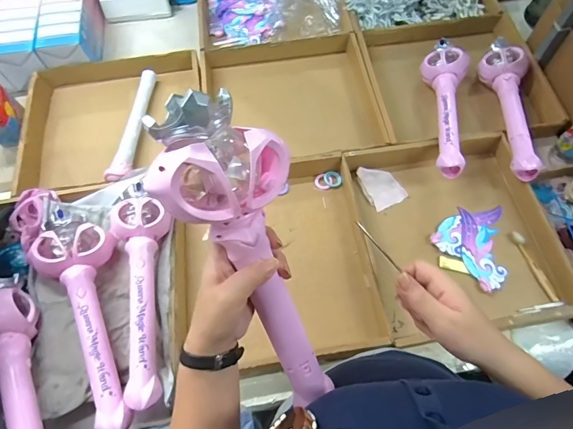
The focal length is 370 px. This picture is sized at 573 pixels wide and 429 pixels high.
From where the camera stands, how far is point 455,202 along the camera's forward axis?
753mm

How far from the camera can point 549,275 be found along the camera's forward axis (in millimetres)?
684

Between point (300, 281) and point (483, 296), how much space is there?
333mm

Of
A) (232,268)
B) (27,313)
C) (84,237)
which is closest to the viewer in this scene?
(232,268)

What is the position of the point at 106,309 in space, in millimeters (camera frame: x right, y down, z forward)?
(-304, 161, 647)

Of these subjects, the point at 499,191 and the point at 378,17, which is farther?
the point at 378,17

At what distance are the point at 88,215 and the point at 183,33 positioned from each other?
553mm

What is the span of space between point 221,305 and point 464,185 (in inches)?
23.88

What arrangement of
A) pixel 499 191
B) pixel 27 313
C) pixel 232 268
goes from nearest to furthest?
pixel 232 268 < pixel 27 313 < pixel 499 191

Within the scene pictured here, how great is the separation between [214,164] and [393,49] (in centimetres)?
79.2

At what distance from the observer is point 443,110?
0.765 metres

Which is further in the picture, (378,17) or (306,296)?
(378,17)

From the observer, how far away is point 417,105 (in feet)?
2.760

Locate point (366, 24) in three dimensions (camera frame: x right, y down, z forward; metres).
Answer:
(0.207, -0.489, 0.943)

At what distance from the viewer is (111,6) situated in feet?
3.214

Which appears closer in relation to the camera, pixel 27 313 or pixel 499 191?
pixel 27 313

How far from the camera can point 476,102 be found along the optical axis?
2.912 feet

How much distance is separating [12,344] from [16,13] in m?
0.769

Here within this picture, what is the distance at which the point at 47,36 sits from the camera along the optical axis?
842mm

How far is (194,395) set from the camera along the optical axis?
34.8cm

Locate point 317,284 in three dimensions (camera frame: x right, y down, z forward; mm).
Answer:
(58, 130, 697)

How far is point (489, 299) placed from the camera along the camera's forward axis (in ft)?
2.203

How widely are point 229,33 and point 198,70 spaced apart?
0.173m
